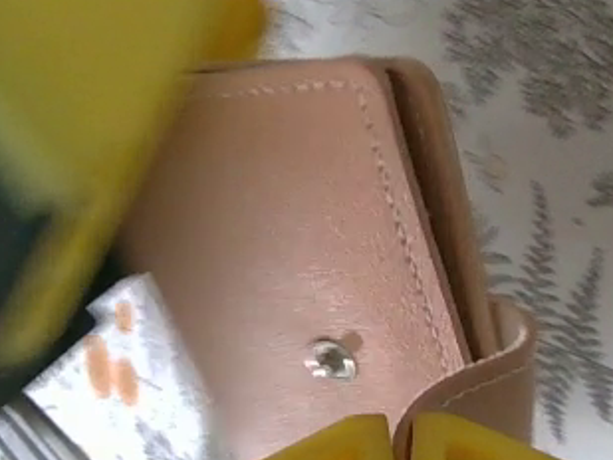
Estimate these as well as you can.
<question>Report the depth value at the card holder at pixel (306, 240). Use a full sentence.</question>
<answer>Relative to the camera, the card holder at pixel (306, 240) sits at a depth of 12.3 cm.</answer>
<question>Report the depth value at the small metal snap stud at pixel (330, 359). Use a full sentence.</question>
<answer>Relative to the camera, the small metal snap stud at pixel (330, 359) sits at a depth of 12.9 cm.</answer>
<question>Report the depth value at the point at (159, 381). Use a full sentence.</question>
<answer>Relative to the camera, the point at (159, 381) sits at a depth of 44.4 cm.</answer>
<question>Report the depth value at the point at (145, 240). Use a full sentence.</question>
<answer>Relative to the camera, the point at (145, 240) sits at a depth of 13.9 cm.</answer>
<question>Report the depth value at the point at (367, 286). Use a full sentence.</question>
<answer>Relative to the camera, the point at (367, 286) sits at a depth of 11.9 cm.</answer>
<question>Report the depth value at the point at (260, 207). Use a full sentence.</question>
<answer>Relative to the camera, the point at (260, 207) sits at a depth of 12.5 cm.</answer>
